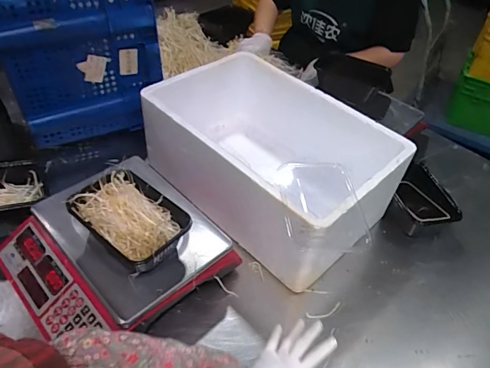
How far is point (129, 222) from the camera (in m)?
0.608
